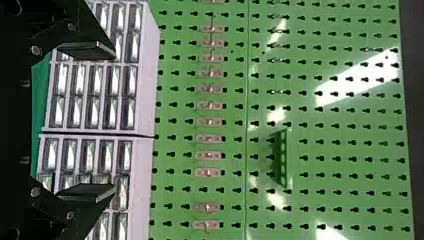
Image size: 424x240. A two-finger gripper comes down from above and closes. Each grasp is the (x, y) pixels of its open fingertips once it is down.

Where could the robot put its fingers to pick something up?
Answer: [[273, 157], [297, 162]]

